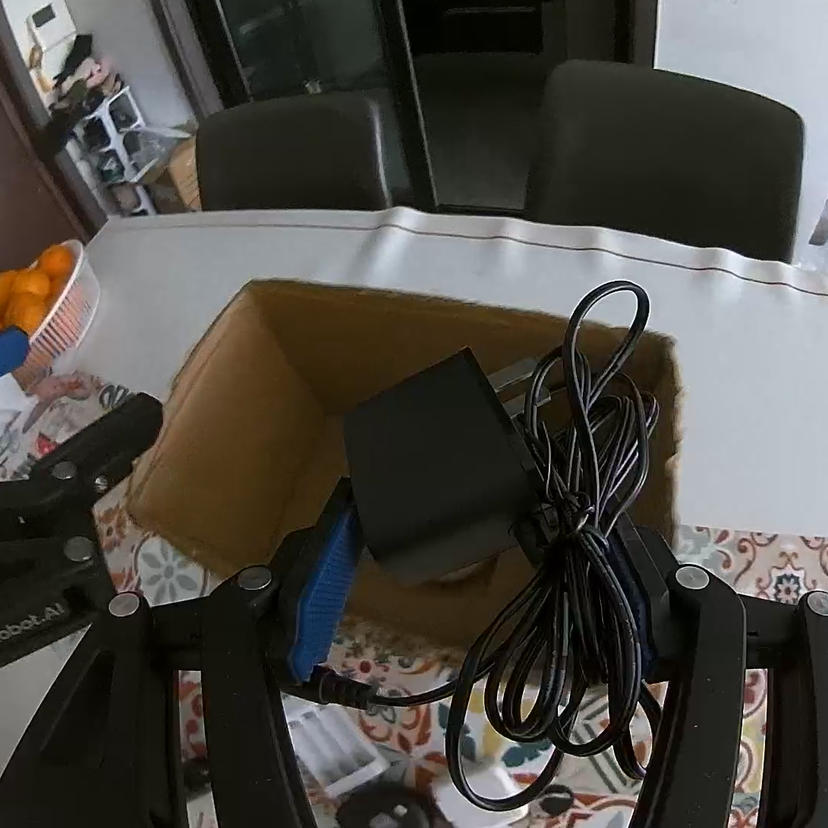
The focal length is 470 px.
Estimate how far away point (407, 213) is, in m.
0.513
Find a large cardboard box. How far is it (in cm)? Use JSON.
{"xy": [247, 459], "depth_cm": 26.7}
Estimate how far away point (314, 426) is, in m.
0.341
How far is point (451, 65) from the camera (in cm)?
267.8
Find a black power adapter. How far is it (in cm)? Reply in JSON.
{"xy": [445, 480], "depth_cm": 10.0}
